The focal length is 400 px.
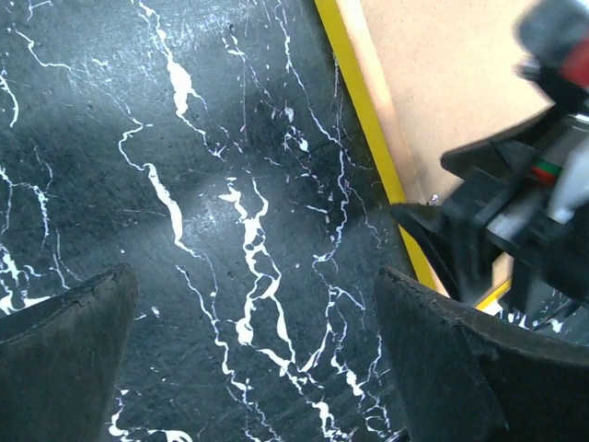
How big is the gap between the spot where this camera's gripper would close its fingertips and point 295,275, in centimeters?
13.3

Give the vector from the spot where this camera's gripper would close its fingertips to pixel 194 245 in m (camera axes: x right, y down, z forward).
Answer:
(-0.046, -0.004, 0.091)

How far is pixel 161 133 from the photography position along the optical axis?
21.5cm

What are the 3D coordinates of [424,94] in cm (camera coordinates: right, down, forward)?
(8.9, -8.7, 28.2)

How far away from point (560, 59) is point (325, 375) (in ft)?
0.868

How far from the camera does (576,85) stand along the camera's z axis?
0.112m

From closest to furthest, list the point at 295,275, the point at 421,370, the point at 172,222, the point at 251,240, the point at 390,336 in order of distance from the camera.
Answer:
the point at 421,370 → the point at 390,336 → the point at 172,222 → the point at 251,240 → the point at 295,275

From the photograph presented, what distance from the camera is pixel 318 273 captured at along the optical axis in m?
0.287

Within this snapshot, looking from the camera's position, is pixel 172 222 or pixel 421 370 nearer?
pixel 421 370

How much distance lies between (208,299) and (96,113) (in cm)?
12.9

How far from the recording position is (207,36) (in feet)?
0.705

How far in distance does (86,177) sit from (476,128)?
0.275 metres

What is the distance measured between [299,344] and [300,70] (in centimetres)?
19.0

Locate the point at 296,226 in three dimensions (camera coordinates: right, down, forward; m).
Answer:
(0.001, 0.004, 0.269)

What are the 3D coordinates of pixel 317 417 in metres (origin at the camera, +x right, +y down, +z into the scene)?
(0.018, 0.159, 0.321)

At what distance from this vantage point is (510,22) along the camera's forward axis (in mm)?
303

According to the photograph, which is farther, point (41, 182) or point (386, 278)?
point (41, 182)

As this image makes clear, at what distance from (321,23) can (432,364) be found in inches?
8.29

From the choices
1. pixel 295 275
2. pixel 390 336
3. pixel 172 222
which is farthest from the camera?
pixel 295 275

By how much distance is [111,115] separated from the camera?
7.94 inches

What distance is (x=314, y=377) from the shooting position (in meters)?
0.309

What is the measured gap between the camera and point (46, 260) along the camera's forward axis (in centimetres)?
20.3

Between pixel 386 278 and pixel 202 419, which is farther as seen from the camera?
pixel 202 419

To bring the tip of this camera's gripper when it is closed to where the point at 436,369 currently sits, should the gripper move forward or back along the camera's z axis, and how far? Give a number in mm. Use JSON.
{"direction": "back", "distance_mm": 49}

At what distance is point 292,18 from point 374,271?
0.607 feet

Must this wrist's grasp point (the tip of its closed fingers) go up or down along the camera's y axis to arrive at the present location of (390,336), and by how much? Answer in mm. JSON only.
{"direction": "down", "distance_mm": 19}

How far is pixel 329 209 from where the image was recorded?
27.8 centimetres
